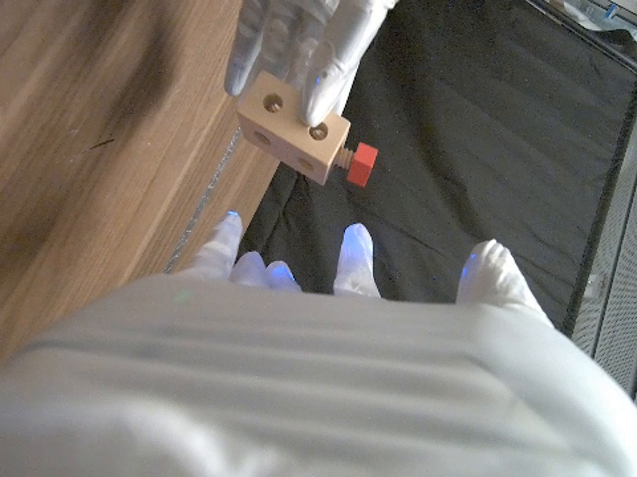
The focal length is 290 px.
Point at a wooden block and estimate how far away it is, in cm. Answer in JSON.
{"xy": [276, 131], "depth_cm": 17.7}
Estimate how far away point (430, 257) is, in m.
0.716
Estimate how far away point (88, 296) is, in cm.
27.8
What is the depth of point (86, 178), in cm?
22.6
